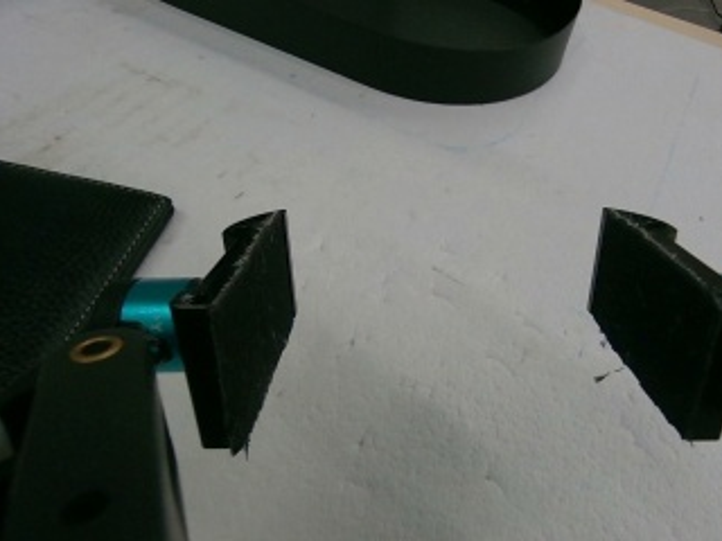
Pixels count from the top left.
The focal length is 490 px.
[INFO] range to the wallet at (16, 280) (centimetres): 16.3
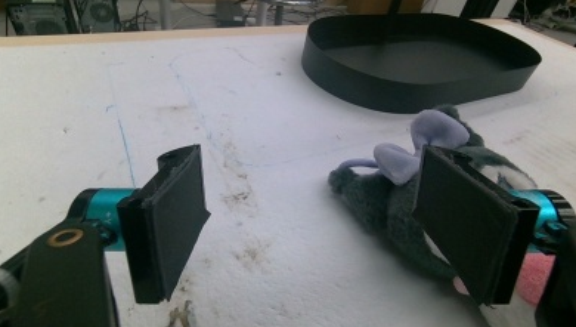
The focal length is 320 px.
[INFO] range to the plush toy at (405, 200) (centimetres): 15.5
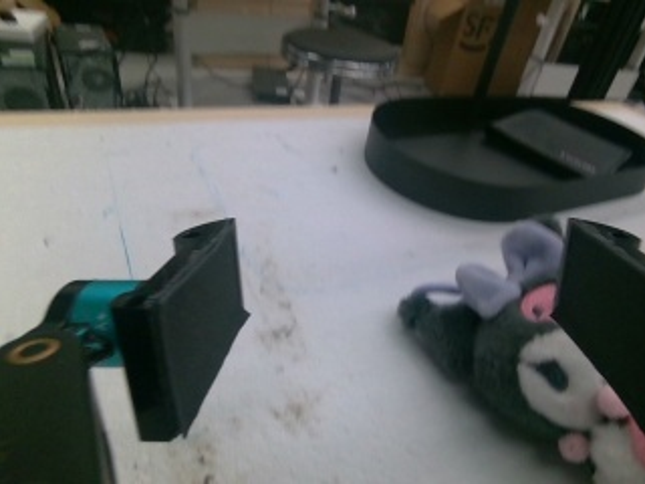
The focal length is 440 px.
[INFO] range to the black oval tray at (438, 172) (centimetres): 27.7
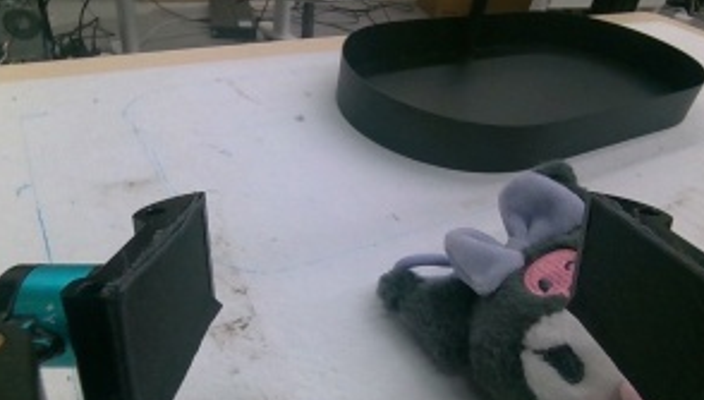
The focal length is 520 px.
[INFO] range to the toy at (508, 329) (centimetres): 15.1
